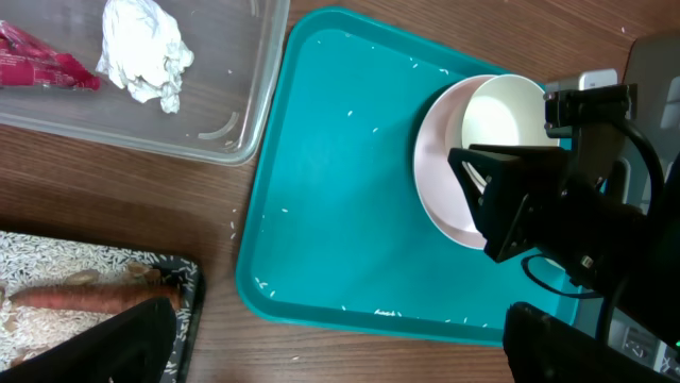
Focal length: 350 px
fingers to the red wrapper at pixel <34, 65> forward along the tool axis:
19 centimeters
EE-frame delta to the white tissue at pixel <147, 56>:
left by 15 centimeters, then up by 5 centimeters, then forward by 20 centimeters
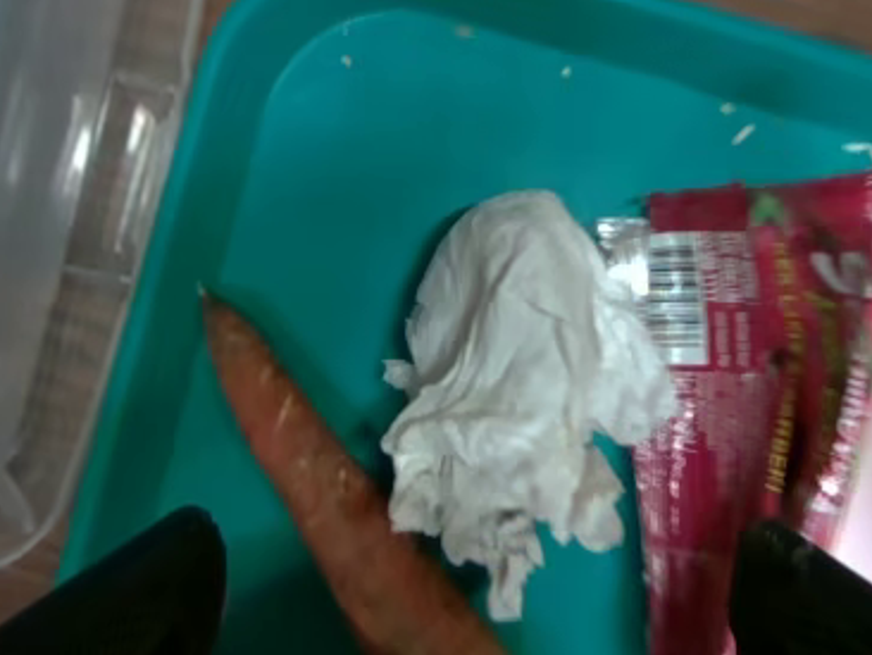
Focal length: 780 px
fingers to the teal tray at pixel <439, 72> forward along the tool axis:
13 centimeters
